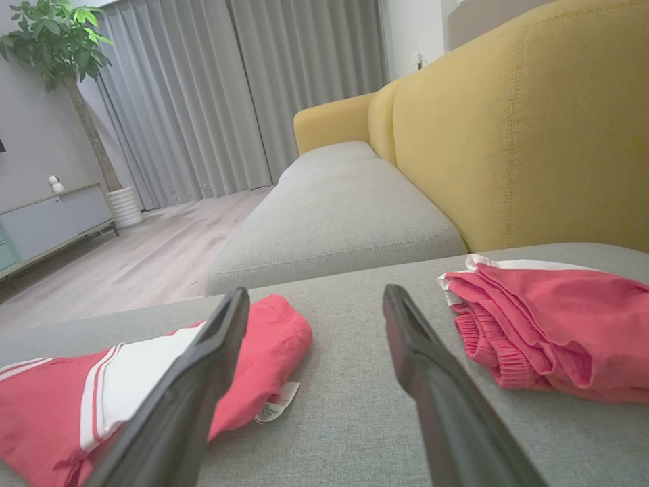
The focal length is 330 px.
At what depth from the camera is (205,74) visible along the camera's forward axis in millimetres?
3563

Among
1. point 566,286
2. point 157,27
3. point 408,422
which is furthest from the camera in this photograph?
point 157,27

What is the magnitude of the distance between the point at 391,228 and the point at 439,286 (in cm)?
31.8

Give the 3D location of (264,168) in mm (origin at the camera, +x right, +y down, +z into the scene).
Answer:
(-687, -856, 3857)

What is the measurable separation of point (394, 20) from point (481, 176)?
8.903 ft

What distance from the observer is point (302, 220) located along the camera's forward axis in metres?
0.823

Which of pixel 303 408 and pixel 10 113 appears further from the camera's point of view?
pixel 10 113

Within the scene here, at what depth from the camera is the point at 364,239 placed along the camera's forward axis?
68.1 cm

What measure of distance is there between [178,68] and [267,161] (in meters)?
1.294

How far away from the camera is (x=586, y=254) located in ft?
1.391

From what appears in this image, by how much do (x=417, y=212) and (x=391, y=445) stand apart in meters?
0.610

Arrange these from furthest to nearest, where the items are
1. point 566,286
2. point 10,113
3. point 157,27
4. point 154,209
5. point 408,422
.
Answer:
point 154,209 → point 157,27 → point 10,113 → point 566,286 → point 408,422

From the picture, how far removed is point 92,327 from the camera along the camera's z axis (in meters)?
0.474

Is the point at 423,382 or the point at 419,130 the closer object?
the point at 423,382

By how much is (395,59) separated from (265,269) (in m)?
2.892

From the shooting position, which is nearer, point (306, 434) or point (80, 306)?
point (306, 434)

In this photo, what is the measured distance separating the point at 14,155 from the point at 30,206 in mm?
703

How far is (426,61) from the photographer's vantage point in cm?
203.6

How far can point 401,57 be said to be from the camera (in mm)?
2682

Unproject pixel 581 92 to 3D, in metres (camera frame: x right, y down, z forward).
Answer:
(0.363, -0.214, 0.489)

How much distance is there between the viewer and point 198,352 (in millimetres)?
78

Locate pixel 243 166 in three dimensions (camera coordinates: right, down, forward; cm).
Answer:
(-93.1, -87.6, 386.7)

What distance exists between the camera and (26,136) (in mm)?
2623
